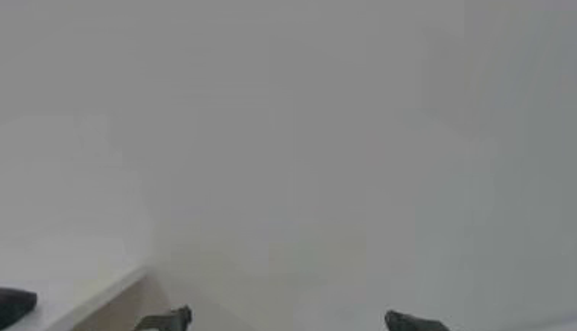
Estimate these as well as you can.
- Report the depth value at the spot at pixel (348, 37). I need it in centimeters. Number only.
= 63.7
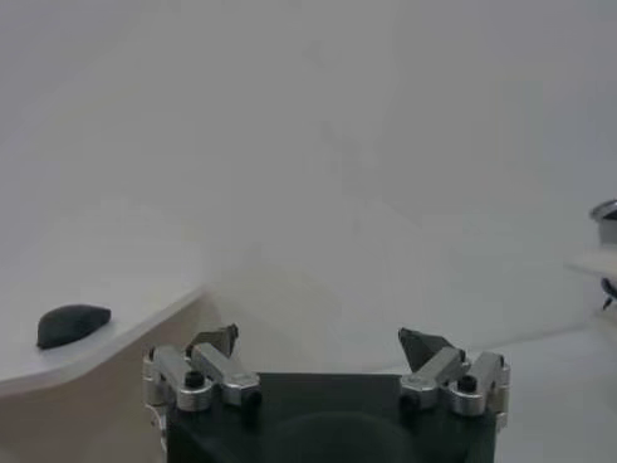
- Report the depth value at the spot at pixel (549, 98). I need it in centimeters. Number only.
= 60.6
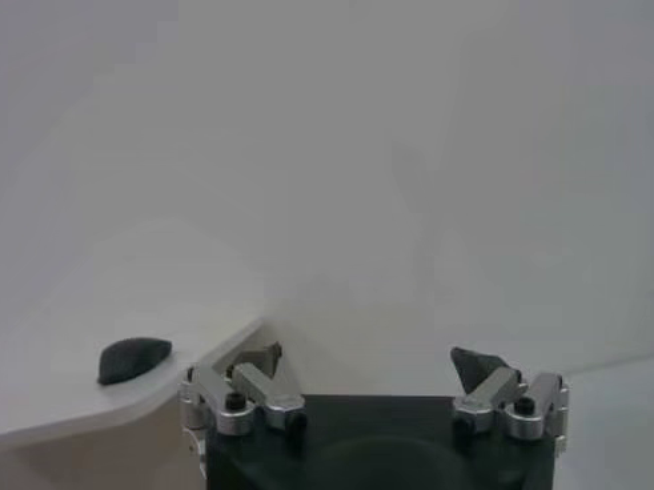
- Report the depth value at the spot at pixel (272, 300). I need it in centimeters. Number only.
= 69.4
